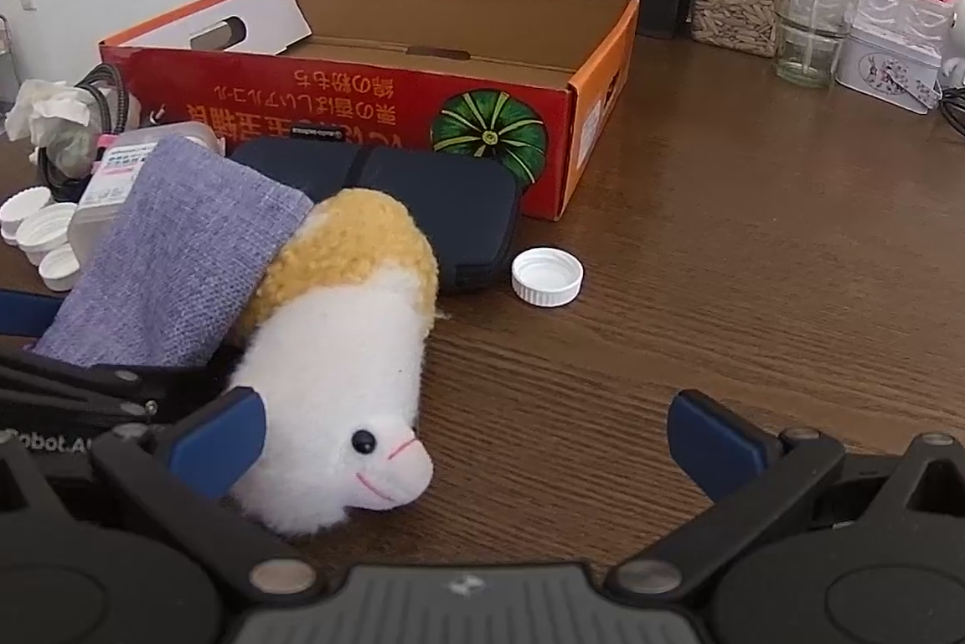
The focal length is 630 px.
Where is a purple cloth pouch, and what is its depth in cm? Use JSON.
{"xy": [199, 228], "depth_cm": 20.9}
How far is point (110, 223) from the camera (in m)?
0.237
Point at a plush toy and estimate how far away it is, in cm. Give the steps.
Location: (334, 327)
Opposite edges: (240, 360), (422, 364)
Span in pixels = √((422 − 240)² + (364 − 360)²) = 182 px
True span ≈ 5.5 cm
Distance from the camera = focal length × true span / span in pixels = 630 × 5.5 / 182 = 19.0 cm
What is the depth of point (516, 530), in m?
0.175
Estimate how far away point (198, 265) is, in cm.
20.0
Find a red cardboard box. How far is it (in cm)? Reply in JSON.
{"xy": [497, 62], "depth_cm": 50.9}
